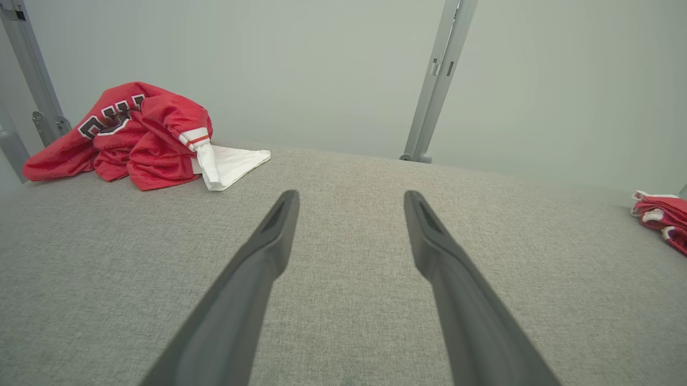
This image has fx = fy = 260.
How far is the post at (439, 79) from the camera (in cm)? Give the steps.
True span ≈ 7.0 cm
Edges: (425, 75), (450, 83)
Span in the image = √((450 − 425)² + (83 − 75)²) = 26 px
Distance = focal length × true span ÷ span in the image = 260 × 7.0 ÷ 26 = 70.0 cm
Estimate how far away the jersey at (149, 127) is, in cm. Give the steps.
True span ≈ 12.2 cm
Edges: (144, 191), (153, 85)
Span in the image = √((153 − 144)² + (191 − 85)²) = 106 px
Distance = focal length × true span ÷ span in the image = 260 × 12.2 ÷ 106 = 29.9 cm
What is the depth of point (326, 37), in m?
0.611
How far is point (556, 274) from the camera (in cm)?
25.3
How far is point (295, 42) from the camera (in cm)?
61.6
